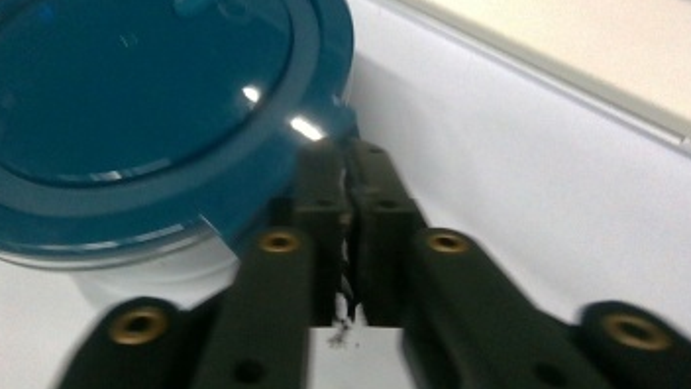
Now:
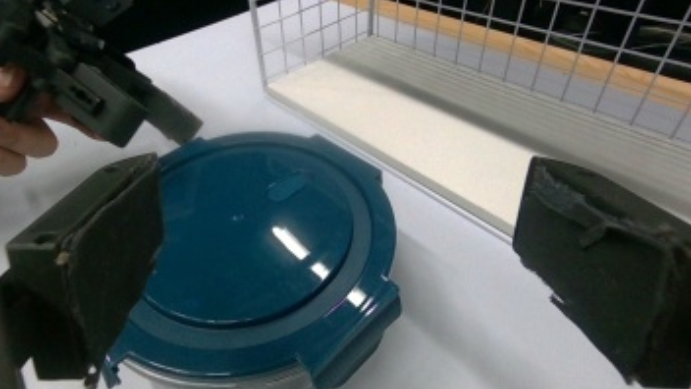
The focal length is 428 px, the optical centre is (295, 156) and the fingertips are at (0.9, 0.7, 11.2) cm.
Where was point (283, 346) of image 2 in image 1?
[187, 203]
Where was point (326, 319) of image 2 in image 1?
[251, 161]
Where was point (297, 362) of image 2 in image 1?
[205, 224]
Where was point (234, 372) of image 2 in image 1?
[116, 242]
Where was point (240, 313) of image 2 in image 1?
[126, 163]
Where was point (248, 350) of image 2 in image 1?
[137, 212]
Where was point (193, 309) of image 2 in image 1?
[60, 165]
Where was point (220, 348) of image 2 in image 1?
[98, 213]
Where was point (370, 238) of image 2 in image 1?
[317, 50]
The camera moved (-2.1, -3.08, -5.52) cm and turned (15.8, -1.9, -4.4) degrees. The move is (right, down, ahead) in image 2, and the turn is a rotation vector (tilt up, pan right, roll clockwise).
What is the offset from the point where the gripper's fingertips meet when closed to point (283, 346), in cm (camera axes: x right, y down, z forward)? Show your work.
Same point in image 1: (187, 203)
Lens distortion: small
With the camera's turn undone = (187, 203) rotated by (-15.8, 1.9, 4.4) degrees = (187, 320)
Disparity in x = 187 - 283 = -96 px
Pixels from centre = 187 - 295 = -108 px
Depth = (focal length * move right - pixels from centre * move ahead) / disparity = (428 * (-2.1) - (-108) * (-5.52)) / (-96) = (-898.8 - 596.16) / (-96) = -1494.96 / (-96) = 15.6 cm
Right of the camera = (x - centre x) * depth / focal length = (283 - 295) * 15.6 / 428 = -0.4 cm
Down from the camera = (y - centre y) * depth / focal length = (346 - 156) * 15.6 / 428 = 6.9 cm
From the fingertips = (right, down, depth) - fingertips = (-0.4, 6.9, 15.6) - (0.9, 0.7, 11.2) = (-1.3, 6.2, 4.4) cm
Between the fingers? no
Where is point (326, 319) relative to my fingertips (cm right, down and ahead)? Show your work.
Same point in image 1: (251, 161)
Lens distortion: small
With the camera's turn undone = (251, 161) rotated by (-15.8, 1.9, 4.4) degrees = (259, 279)
Disparity in x = 259 - 326 = -67 px
Pixels from centre = 259 - 295 = -36 px
Depth = (focal length * move right - pixels from centre * move ahead) / disparity = (428 * (-2.1) - (-36) * (-5.52)) / (-67) = (-898.8 - 198.72) / (-67) = -1097.52 / (-67) = 16.4 cm
Right of the camera = (x - centre x) * depth / focal length = (326 - 295) * 16.4 / 428 = 1.2 cm
Down from the camera = (y - centre y) * depth / focal length = (319 - 156) * 16.4 / 428 = 6.2 cm
From the fingertips = (right, down, depth) - fingertips = (1.2, 6.2, 16.4) - (0.9, 0.7, 11.2) = (0.3, 5.5, 5.2) cm
Between the fingers? no
